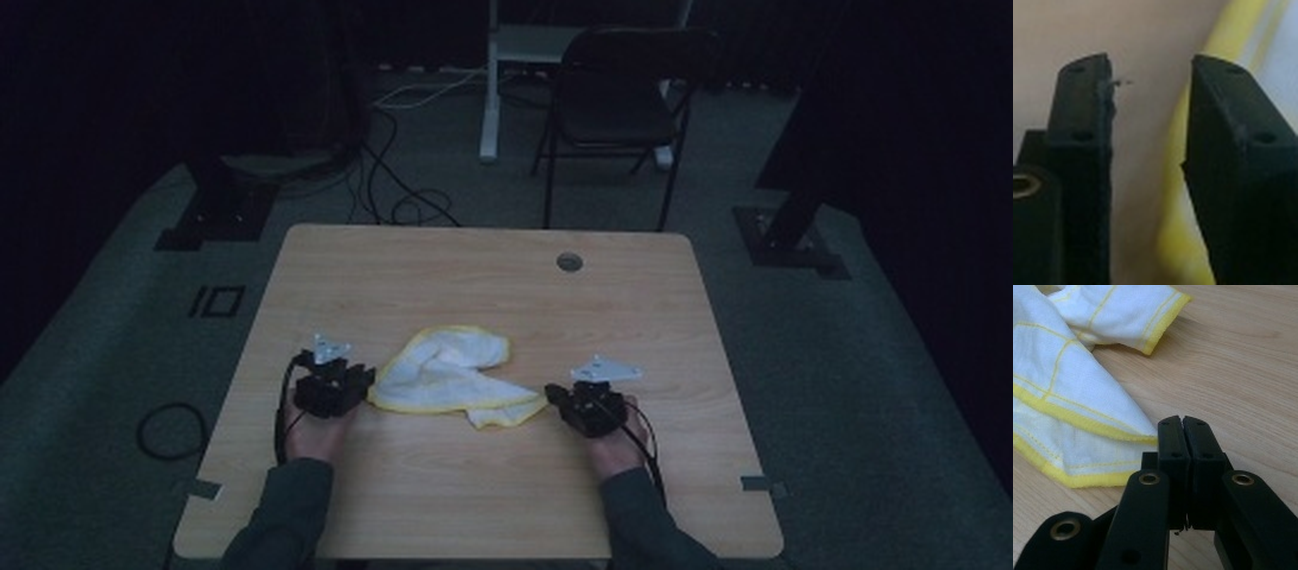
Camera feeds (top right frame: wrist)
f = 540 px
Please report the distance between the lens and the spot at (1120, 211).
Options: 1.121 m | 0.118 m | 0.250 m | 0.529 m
0.118 m
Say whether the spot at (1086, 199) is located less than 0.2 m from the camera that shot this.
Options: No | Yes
Yes
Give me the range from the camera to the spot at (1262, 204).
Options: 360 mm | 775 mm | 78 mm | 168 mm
78 mm
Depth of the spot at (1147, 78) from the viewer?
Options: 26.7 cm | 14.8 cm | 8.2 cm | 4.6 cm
14.8 cm
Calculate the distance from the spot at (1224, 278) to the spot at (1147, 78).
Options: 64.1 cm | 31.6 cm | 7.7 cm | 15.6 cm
7.7 cm
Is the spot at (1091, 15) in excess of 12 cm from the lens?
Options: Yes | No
Yes
